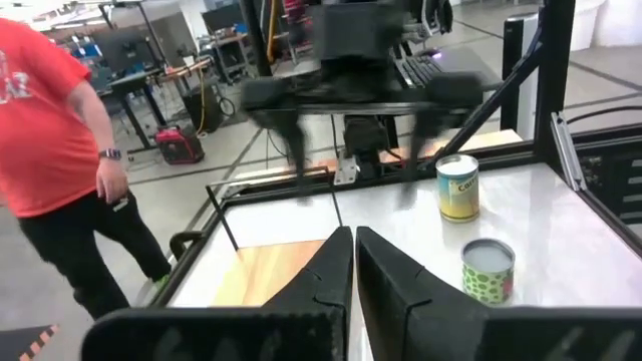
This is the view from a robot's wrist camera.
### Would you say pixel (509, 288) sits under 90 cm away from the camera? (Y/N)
Y

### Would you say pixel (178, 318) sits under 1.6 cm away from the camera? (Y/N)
N

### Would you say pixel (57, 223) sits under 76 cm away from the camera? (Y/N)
N

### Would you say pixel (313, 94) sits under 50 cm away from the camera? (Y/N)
Y

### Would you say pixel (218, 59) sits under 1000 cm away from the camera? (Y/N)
Y

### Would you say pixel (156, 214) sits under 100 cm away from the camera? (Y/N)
N

